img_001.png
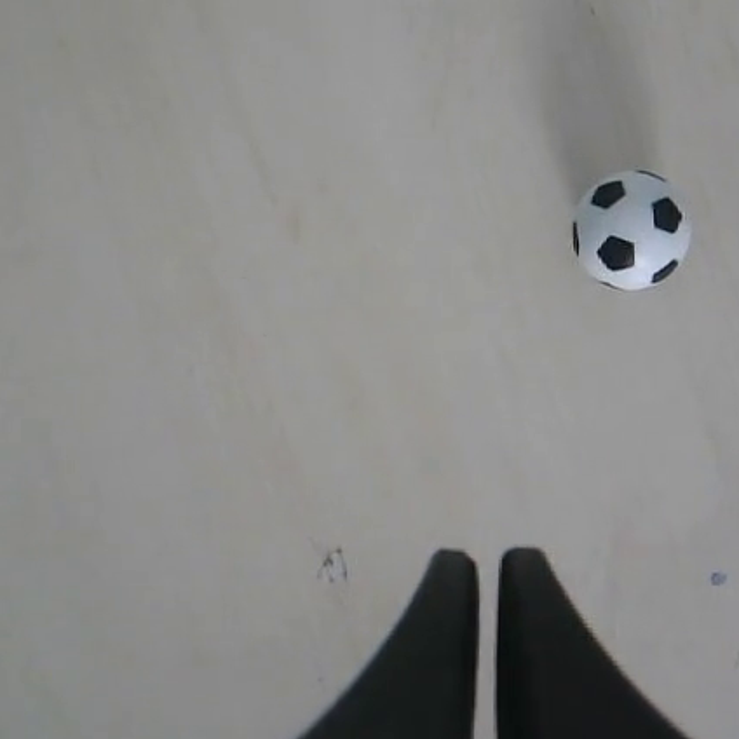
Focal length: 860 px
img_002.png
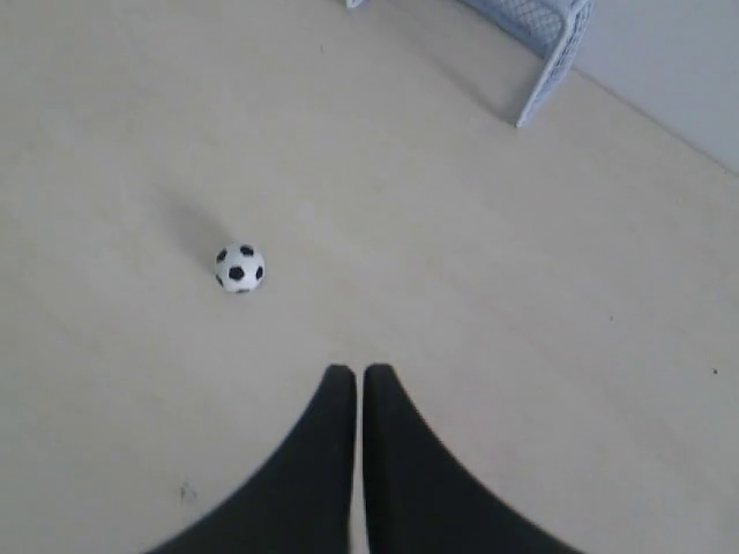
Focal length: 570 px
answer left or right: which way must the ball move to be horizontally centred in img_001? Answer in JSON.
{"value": "left"}
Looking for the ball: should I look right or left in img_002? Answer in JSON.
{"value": "left"}
